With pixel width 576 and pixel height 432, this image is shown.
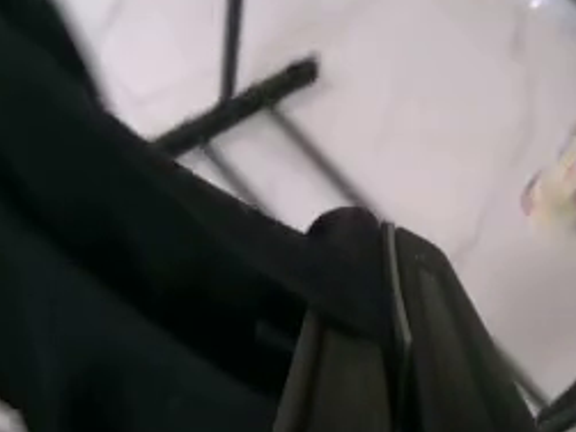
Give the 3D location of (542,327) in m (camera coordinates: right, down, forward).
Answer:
(0.407, 0.178, 1.162)

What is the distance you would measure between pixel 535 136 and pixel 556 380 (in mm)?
466

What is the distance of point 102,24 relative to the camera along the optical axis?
4.459 feet

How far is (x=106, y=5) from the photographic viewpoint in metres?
1.382

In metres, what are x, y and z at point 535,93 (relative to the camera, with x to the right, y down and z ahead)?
(0.470, -0.232, 1.409)

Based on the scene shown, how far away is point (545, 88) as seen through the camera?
1418 mm

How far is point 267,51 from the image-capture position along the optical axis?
4.528 feet

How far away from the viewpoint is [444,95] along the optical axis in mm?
1379

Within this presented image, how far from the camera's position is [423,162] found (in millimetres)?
1298

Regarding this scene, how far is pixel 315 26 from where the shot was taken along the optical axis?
4.674 ft

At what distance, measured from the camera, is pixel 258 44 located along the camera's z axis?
1384 millimetres

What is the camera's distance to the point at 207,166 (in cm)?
124.0

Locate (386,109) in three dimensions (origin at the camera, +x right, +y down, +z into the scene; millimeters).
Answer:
(177, -191, 1347)
